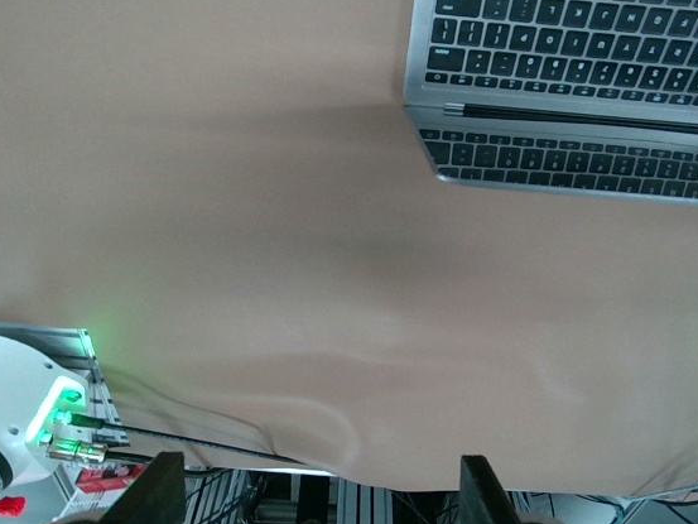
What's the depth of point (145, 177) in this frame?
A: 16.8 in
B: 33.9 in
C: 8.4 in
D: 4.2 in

A

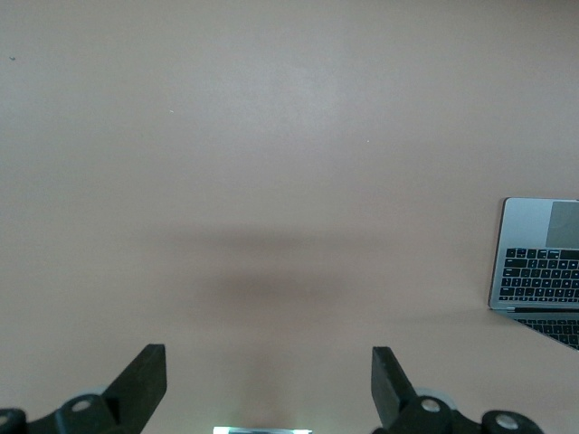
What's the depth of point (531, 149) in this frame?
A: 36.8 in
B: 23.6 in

B

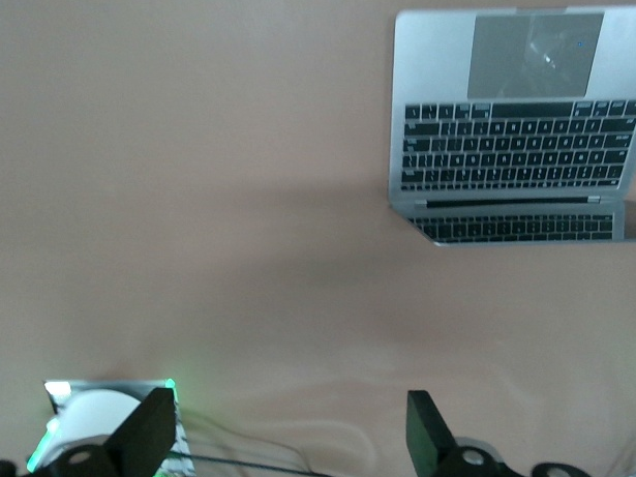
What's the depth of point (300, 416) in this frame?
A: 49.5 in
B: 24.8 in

B

